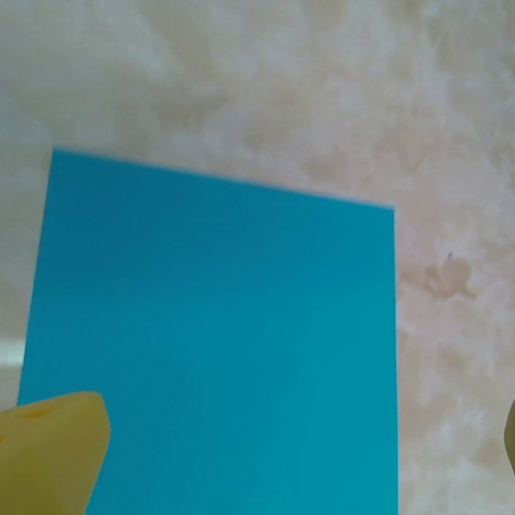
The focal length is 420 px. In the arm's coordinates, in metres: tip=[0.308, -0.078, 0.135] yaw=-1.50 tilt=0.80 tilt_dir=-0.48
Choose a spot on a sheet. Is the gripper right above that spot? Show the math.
Sheet: pixel (215, 343)
Going straight down, the gripper lands at: (184, 378)
Error right in the picture: about 0.014 m
Error up in the picture: about 0.016 m
Picture right, in the arm's axes = (cos(yaw), sin(yaw)) = (cos(-1.50), sin(-1.50)) = (0.071, -0.997)
Picture up, in the arm's axes = (-sin(yaw), cos(yaw)) = (0.997, 0.071)
Move = error right * picture right + error up * picture up = 0.014 * (0.071, -0.997) + 0.016 * (0.997, 0.071) = (0.017, -0.013) m
Target = tip + move = (0.308, -0.078) + (0.017, -0.013) = (0.325, -0.091) m
Length of the move = sqrt(0.017^2 + (-0.013)^2) = 0.021 m
Lined up (within 0.02 m)? 0.021 >= 0.02, so no
